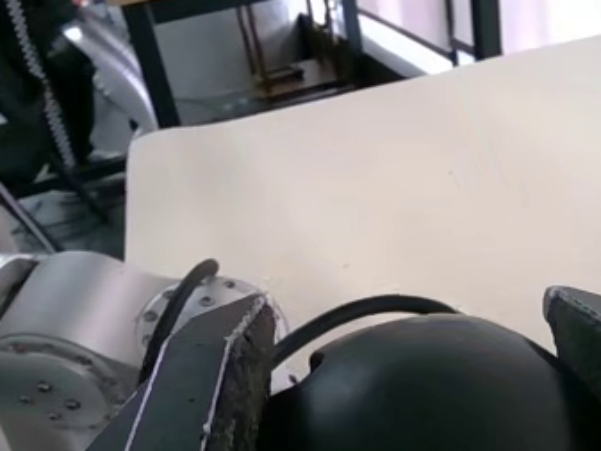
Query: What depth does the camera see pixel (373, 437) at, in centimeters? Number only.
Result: 7.4
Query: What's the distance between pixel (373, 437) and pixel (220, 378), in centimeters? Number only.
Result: 1.8
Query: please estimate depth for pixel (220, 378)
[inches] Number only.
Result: 2.9
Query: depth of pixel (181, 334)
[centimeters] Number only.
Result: 8.3
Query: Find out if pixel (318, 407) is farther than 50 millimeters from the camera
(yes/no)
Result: Yes
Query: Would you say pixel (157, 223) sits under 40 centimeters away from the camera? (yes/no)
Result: No
